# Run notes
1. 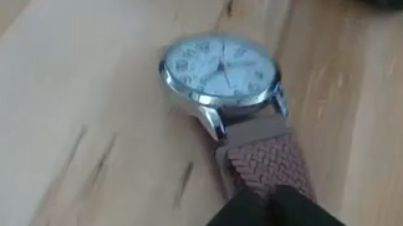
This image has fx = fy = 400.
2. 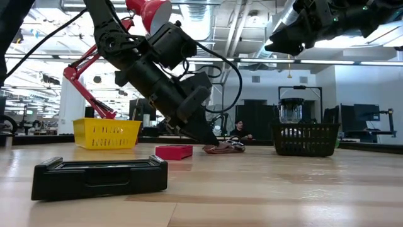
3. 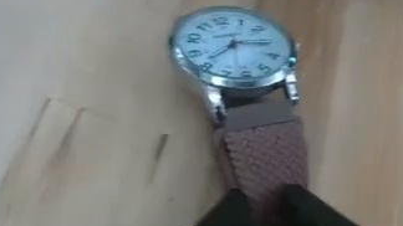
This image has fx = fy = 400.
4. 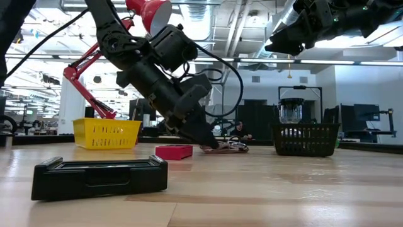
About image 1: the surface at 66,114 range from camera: 138 millimetres
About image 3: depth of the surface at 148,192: 112 millimetres
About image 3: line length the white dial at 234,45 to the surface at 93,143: 49 millimetres
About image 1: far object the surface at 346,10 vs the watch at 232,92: the surface at 346,10
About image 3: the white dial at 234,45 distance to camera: 115 millimetres
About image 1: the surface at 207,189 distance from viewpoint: 127 millimetres
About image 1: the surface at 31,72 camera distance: 146 millimetres
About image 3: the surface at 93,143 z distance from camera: 116 millimetres
